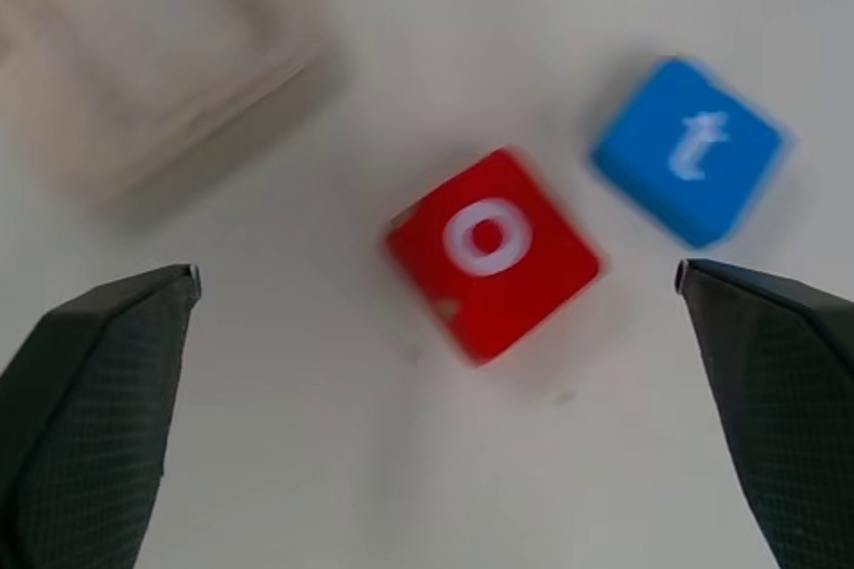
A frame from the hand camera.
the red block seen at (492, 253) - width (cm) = 3.4
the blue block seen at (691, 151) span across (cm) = 3.5
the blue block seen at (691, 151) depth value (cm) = 15.8
